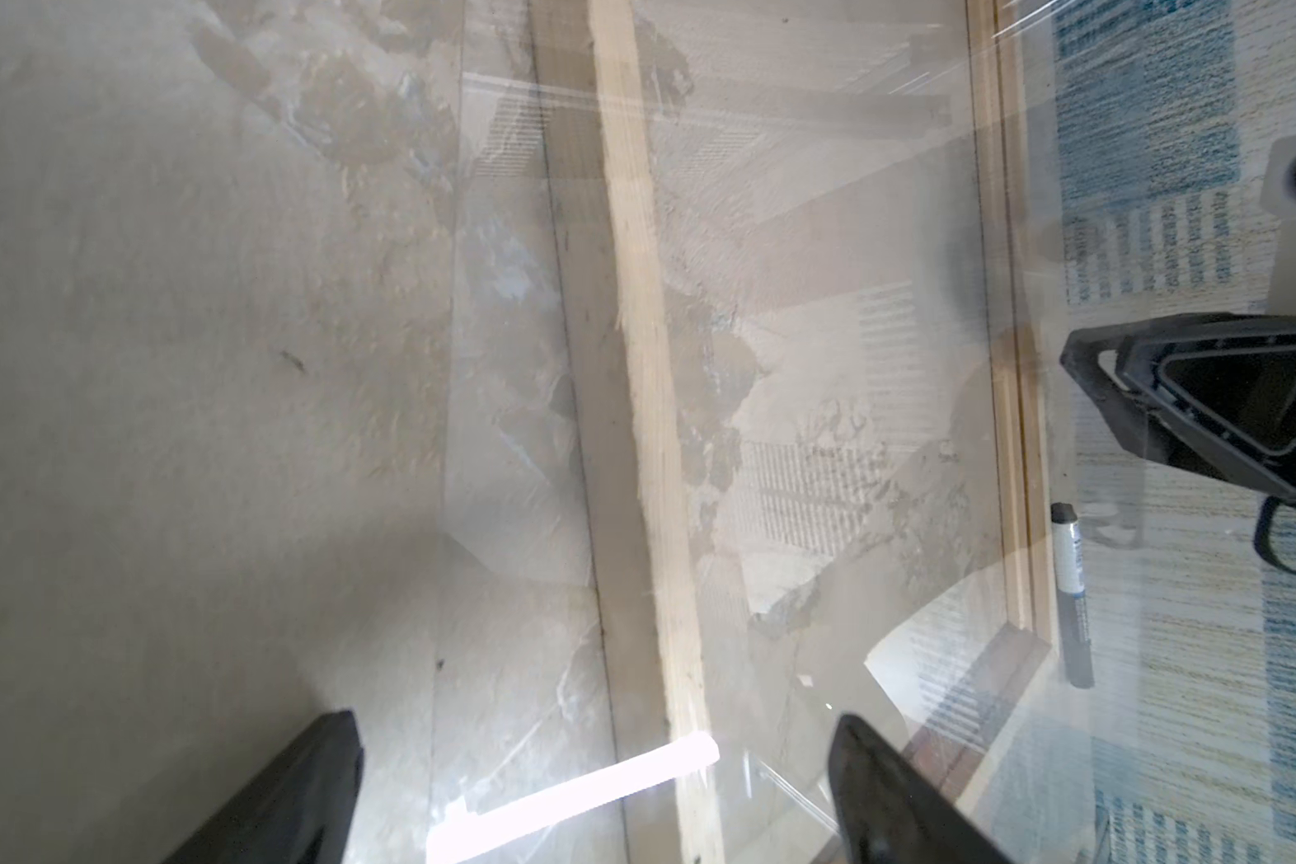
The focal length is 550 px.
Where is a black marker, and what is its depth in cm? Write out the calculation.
Location: (1072, 594)
Opposite edges: (1063, 503), (1079, 688)
Apparent span = √((1079 − 1063)² + (688 − 503)²) = 186 px
Actual span ≈ 14.5 cm
Depth = focal length × actual span ÷ apparent span = 550 × 14.5 ÷ 186 = 42.9 cm
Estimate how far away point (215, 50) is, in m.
0.09
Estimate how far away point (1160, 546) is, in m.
0.47
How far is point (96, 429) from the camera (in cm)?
8.2
